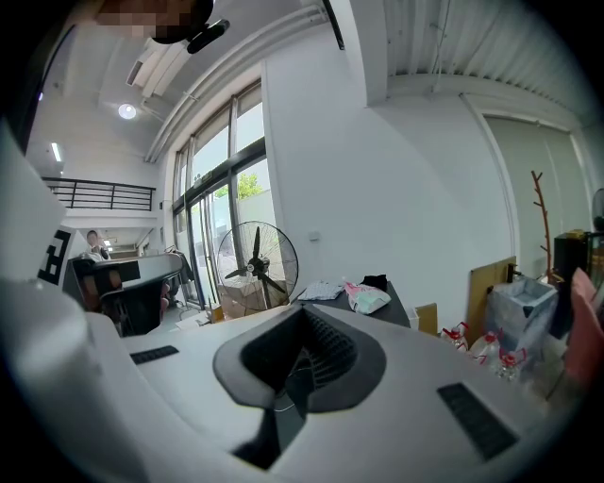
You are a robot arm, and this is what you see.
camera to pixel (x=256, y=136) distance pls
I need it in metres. 1.81
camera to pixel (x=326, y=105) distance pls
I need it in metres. 1.10
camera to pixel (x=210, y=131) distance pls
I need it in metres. 2.39
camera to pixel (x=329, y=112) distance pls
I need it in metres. 1.10
